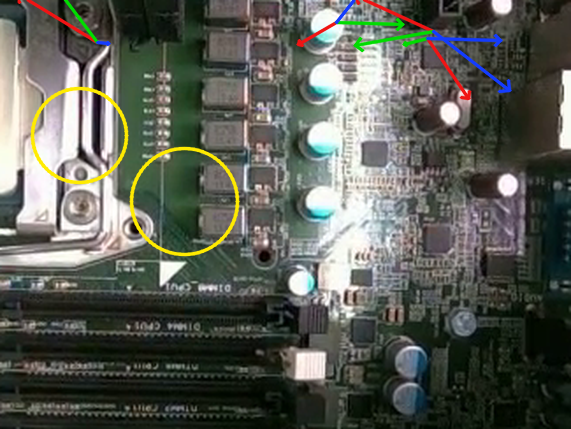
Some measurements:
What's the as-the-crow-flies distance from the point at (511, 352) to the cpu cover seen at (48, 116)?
12.9cm
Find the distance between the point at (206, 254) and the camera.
17.1cm
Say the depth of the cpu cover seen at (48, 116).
15.9cm
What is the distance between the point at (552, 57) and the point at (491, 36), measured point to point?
1.7cm
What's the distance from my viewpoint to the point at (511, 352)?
18.3cm
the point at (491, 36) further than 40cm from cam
no
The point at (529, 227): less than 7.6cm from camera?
no
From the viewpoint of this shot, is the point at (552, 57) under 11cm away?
no
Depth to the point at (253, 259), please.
17.3cm
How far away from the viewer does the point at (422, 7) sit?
17.9cm
